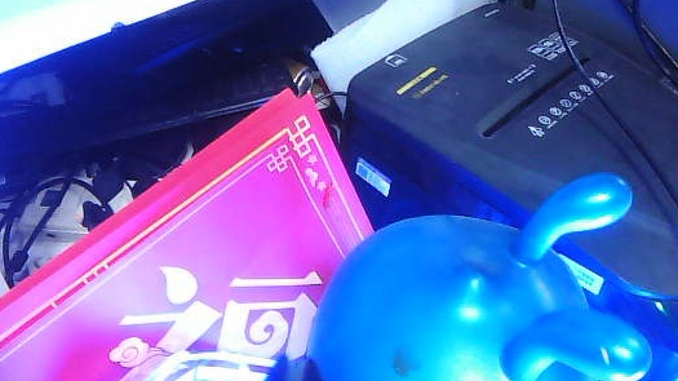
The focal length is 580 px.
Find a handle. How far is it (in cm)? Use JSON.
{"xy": [593, 200], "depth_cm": 31.4}
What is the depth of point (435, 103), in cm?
63.1
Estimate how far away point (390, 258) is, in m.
0.370
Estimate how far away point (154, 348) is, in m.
0.491
